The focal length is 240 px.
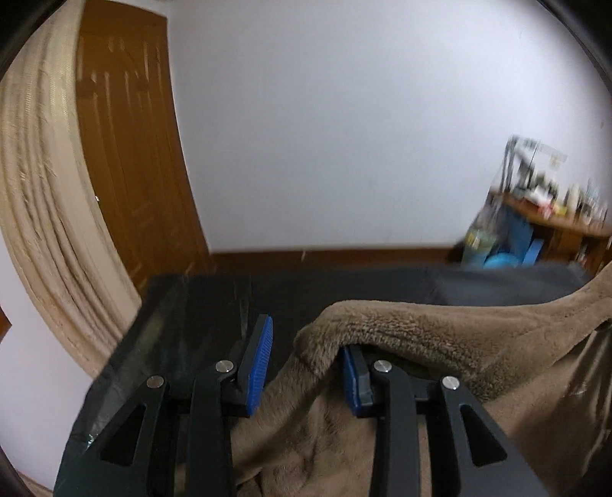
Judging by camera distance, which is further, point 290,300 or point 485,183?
point 485,183

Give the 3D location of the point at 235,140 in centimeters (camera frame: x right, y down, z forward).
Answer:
(-43.9, -76.4, 138.2)

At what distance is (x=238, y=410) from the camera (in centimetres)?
6.2

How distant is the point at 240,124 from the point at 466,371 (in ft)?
5.280

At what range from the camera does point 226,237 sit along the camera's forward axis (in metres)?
1.764

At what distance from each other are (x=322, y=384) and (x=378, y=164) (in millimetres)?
1483

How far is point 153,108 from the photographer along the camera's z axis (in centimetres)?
95.6

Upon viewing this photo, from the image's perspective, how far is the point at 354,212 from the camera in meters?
1.542

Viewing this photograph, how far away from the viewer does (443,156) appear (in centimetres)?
122.5

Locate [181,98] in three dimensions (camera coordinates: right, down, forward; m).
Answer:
(-0.843, -1.107, 1.209)

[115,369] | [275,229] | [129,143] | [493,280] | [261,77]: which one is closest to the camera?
[115,369]

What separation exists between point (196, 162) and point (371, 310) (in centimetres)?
174.6

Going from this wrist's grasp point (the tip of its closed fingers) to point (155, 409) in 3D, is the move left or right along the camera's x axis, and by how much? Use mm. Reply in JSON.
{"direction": "left", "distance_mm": 43}

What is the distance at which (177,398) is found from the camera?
60mm

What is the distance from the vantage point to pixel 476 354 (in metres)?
0.074

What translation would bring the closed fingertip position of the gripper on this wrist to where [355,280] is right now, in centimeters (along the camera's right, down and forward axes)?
(10.4, 1.1, 30.5)

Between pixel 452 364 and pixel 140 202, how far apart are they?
131.9 centimetres

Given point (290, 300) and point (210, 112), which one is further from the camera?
point (210, 112)

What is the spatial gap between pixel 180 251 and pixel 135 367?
1.184 metres

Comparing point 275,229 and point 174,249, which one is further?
point 275,229

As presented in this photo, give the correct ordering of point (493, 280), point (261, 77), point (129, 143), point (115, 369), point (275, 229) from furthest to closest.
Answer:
point (275, 229), point (261, 77), point (129, 143), point (493, 280), point (115, 369)

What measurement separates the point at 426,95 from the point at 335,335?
1578mm

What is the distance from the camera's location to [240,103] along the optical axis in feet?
4.063

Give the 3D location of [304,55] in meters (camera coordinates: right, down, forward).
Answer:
(0.020, -1.212, 1.027)

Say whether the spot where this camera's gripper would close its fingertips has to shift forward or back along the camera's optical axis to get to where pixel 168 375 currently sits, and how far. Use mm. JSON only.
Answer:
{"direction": "forward", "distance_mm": 152}

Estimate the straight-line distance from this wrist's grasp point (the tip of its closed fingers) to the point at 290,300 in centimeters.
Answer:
28.0

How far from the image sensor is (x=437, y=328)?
0.277ft
